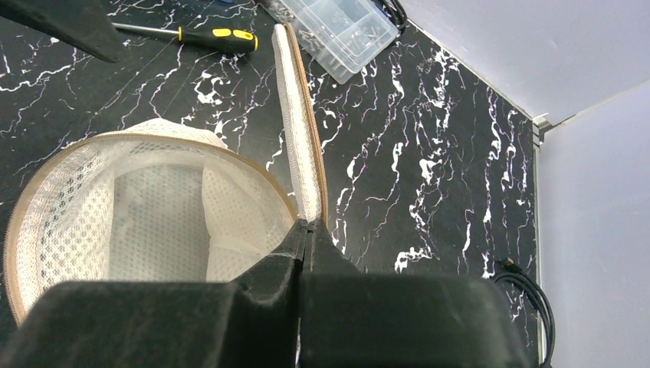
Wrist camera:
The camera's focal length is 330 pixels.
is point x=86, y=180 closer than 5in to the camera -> No
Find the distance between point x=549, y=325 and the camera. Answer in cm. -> I'd estimate 46.7cm.
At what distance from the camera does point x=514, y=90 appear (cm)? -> It's roughly 67.5cm from the lens.
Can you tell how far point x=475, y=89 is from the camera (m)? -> Looks like 0.625m.
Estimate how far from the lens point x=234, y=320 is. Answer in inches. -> Roughly 1.5in.
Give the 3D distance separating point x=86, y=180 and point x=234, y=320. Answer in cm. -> My estimate is 19.9cm.
